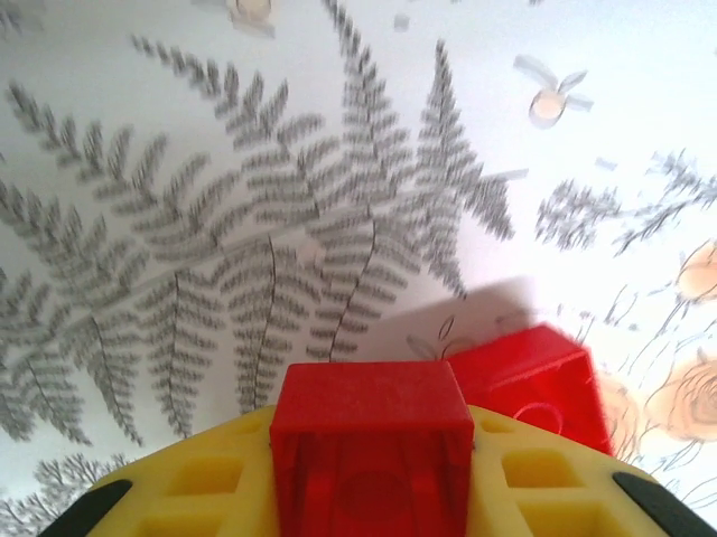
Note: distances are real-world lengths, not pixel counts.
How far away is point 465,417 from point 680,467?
0.11 meters

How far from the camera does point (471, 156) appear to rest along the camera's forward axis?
10.7 centimetres

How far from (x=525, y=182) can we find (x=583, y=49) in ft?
0.11

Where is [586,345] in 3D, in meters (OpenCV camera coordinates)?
(0.062, 0.021, 0.120)

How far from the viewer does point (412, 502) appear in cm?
7.2

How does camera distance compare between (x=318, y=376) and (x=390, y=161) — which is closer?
(x=318, y=376)

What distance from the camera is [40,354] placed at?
106mm

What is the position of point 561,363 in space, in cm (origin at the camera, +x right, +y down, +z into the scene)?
(4.7, 2.2, 10.2)

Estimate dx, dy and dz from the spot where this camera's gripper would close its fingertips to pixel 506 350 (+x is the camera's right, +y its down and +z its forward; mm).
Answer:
(35, -14, 16)

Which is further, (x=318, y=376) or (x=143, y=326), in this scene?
(x=143, y=326)

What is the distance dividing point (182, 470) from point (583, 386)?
0.09m

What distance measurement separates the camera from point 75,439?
0.11 meters

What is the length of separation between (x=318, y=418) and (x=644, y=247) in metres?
0.10

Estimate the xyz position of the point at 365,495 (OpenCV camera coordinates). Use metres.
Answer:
(0.001, 0.038, 0.074)

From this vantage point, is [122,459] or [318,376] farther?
[122,459]

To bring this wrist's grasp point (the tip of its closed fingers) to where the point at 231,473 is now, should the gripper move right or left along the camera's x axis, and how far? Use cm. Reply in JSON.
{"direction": "left", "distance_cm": 2.3}

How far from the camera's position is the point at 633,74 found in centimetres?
10.7

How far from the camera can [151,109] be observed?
98mm

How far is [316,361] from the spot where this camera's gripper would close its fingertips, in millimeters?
26

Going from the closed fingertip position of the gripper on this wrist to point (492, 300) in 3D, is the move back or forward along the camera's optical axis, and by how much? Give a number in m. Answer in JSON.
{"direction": "forward", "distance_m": 0.021}

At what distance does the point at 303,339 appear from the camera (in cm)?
11.2

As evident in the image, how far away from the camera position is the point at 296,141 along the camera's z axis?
0.337ft

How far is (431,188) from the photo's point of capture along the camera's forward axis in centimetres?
10.8

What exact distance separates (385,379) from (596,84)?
89 mm

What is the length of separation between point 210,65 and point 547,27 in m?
0.08
